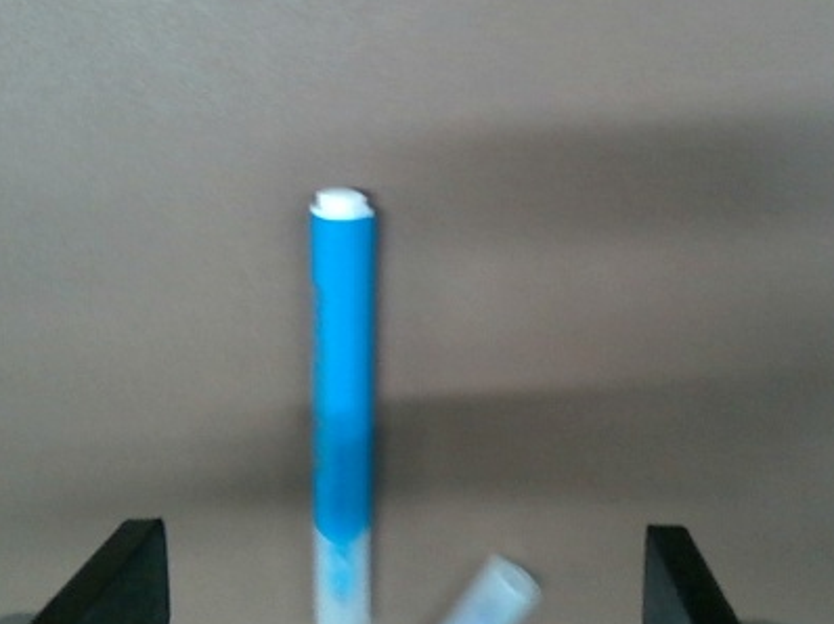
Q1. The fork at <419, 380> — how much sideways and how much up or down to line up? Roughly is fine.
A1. not in frame

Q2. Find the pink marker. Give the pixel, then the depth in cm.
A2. can't see any pink marker

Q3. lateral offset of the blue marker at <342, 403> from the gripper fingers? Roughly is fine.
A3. left 2cm

